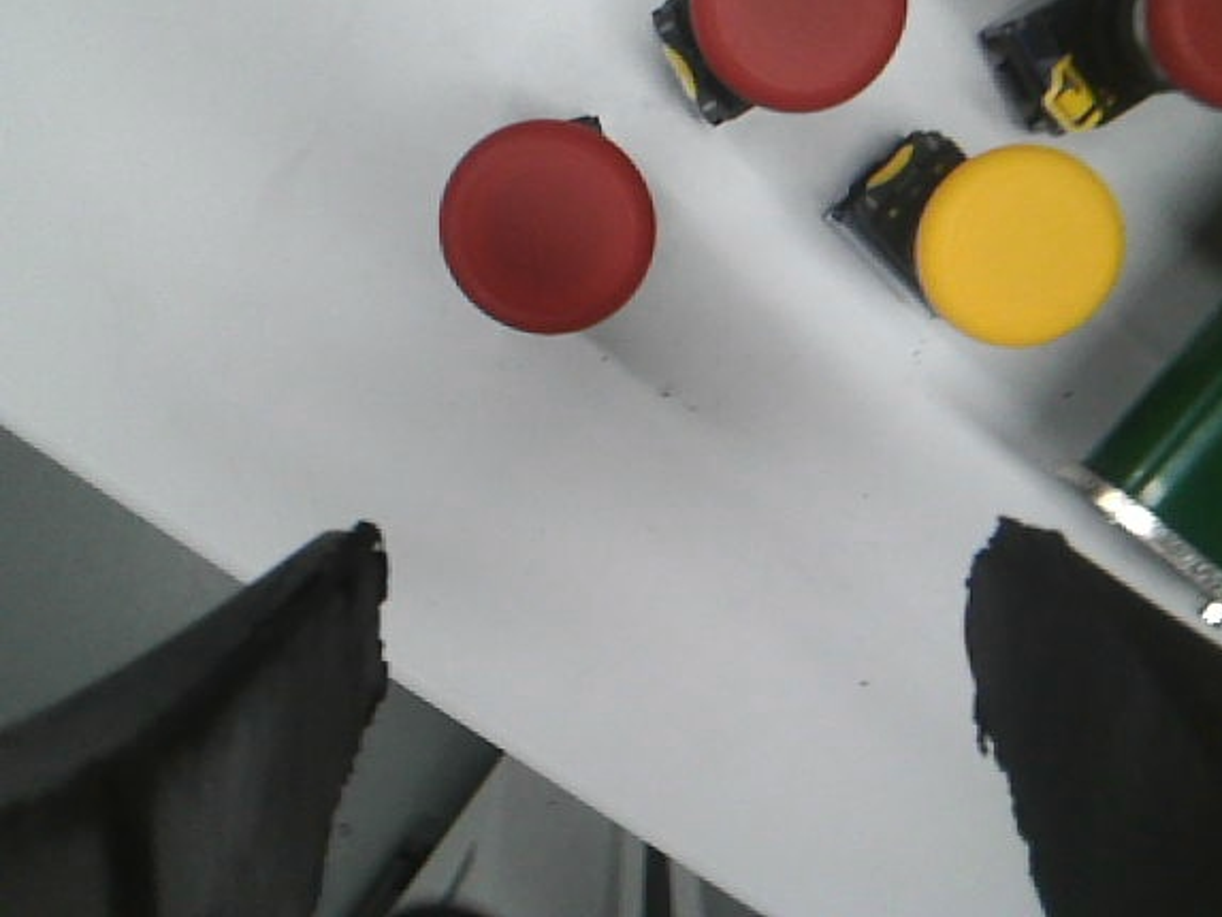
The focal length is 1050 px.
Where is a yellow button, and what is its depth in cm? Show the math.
Position in the image: (1020, 229)
Edge pixels: (974, 336), (1065, 155)
Size in pixels = √((1065 - 974)² + (336 - 155)²) = 203 px
Real size ≈ 3.7 cm
Depth = focal length · real size / size in pixels = 1050 · 3.7 / 203 = 19.1 cm
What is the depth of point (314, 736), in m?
0.10
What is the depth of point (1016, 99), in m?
0.26
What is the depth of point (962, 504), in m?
0.29
